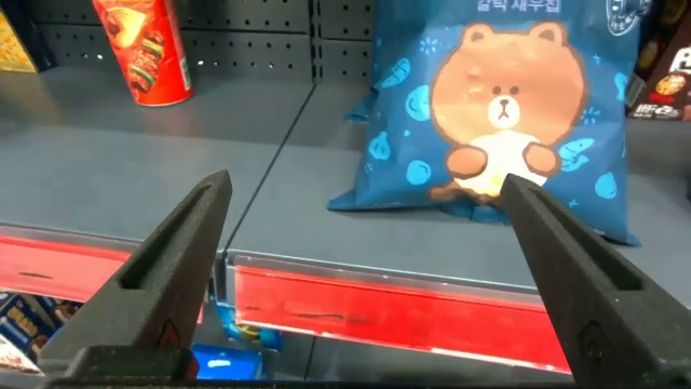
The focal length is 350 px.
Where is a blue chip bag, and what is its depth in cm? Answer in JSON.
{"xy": [492, 104], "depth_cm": 21.0}
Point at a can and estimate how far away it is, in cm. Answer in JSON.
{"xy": [137, 21], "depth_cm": 35.1}
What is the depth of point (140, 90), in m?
0.389
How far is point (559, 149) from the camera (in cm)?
20.8
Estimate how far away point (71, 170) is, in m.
0.309
